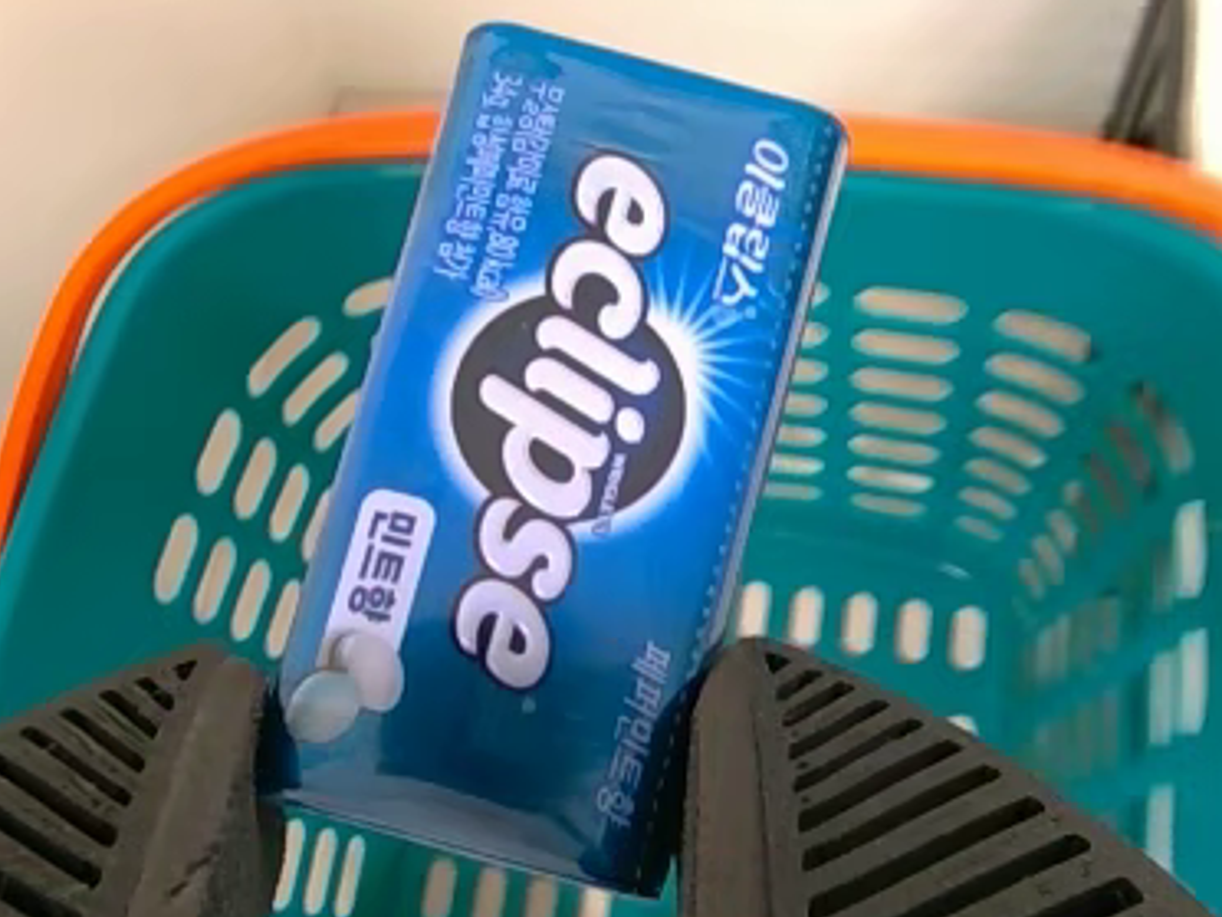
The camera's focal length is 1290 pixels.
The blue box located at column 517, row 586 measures 3.7 centimeters across.
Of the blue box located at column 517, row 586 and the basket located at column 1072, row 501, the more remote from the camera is the basket.
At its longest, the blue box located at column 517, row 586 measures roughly 7.5 centimeters.
